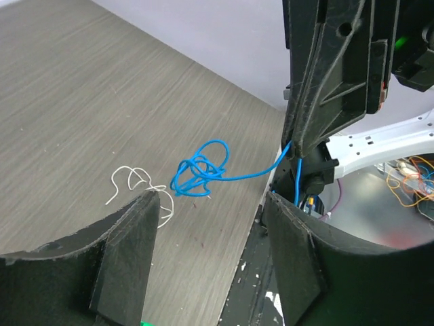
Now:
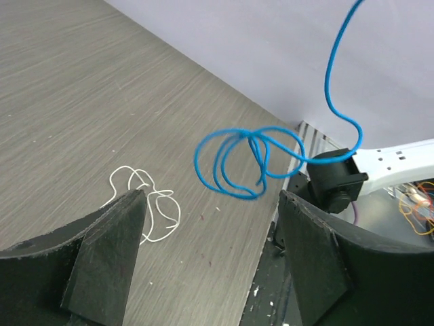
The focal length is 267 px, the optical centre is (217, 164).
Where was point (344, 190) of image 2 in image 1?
[319, 175]
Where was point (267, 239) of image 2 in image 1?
[254, 221]
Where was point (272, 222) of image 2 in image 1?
[260, 205]
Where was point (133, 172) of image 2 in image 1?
[132, 170]
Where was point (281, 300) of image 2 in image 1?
[266, 273]
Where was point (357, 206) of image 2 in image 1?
[342, 182]
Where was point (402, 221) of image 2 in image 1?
[389, 195]
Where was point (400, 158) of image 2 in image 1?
[368, 143]
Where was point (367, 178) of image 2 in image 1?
[337, 164]
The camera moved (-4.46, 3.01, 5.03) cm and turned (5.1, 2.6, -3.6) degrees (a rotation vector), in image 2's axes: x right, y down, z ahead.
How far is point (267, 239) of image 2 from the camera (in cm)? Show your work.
Same point in image 1: (254, 221)
Lens distortion: small
With the camera's turn undone = (254, 221) rotated by (-5.1, -2.6, 3.6) degrees = (238, 248)
Parallax in x = 238 - 267 = -29 px
Pixels from centre = 238 - 217 = 21 px
Depth = (focal length · move right - pixels from centre · move ahead) / parallax = (267 · (-4.46) - 21 · 5.03) / (-29) = (-1190.82 - 105.63) / (-29) = -1296.45 / (-29) = 44.7 cm
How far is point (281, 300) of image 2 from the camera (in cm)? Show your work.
Same point in image 1: (266, 273)
Lens distortion: small
With the camera's turn undone = (266, 273) rotated by (-5.1, -2.6, 3.6) degrees = (247, 304)
Parallax in x = 247 - 281 = -34 px
Pixels from centre = 247 - 217 = 30 px
Depth = (focal length · move right - pixels from centre · move ahead) / parallax = (267 · (-4.46) - 30 · 5.03) / (-34) = (-1190.82 - 150.9) / (-34) = -1341.72 / (-34) = 39.5 cm
